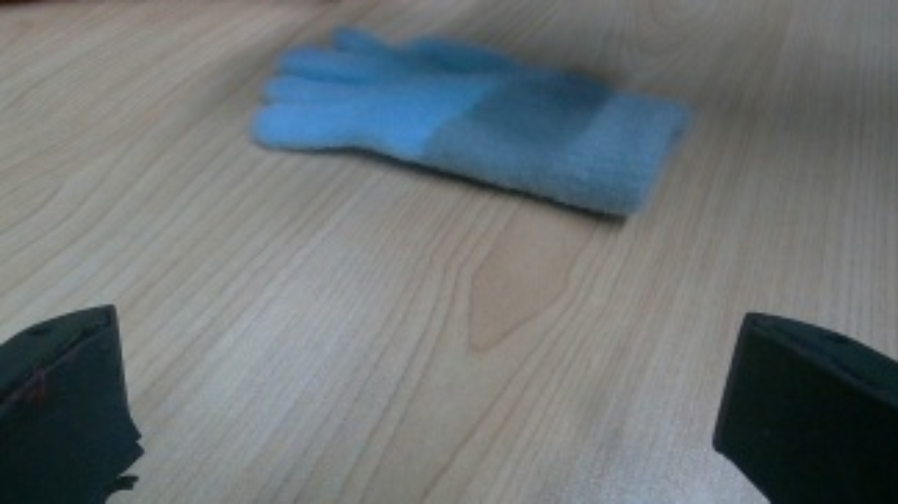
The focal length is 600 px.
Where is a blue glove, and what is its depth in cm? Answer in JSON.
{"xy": [433, 103], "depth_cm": 19.1}
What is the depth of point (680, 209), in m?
0.184
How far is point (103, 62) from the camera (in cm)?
22.6
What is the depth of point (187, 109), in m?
0.207
